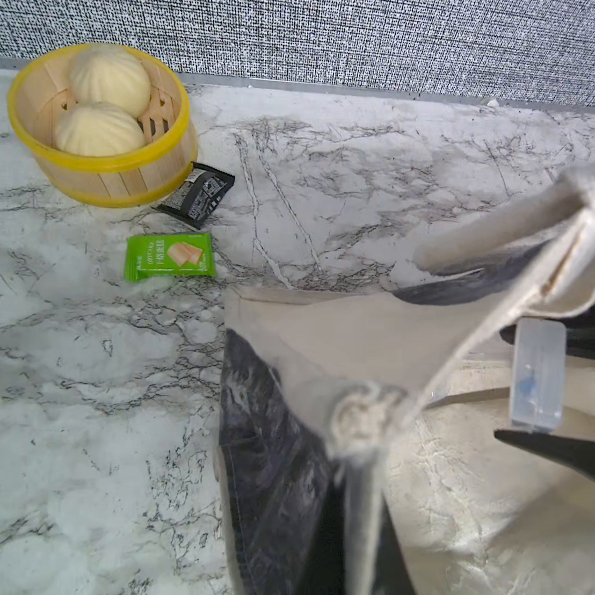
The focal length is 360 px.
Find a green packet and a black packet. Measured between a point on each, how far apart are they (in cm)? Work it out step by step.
Green packet: pixel (155, 253), depth ≈ 35.8 cm
Black packet: pixel (191, 204), depth ≈ 38.3 cm
Gap in the image plane ≈ 5.7 cm
Depth gap = 38.3 − 35.8 = 2.5 cm
Total distance = √(gap in the image plane² + depth gap²) = √(5.7² + 2.5²) = 6.2 cm
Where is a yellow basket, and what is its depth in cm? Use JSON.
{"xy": [127, 180], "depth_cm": 35.9}
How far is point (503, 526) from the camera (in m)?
0.25
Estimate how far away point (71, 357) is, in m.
0.32
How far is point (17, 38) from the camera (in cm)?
44.0
